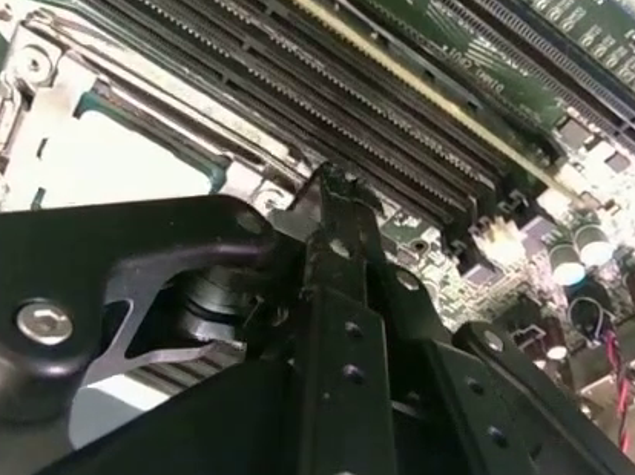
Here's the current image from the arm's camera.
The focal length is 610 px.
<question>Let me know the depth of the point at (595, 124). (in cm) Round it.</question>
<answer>14 cm</answer>
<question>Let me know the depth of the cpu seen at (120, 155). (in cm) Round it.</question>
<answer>16 cm</answer>
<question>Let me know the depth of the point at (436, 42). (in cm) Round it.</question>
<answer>14 cm</answer>
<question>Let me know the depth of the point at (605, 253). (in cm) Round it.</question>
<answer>16 cm</answer>
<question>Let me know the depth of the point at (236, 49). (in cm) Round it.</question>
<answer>14 cm</answer>
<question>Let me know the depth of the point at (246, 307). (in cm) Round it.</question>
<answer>11 cm</answer>
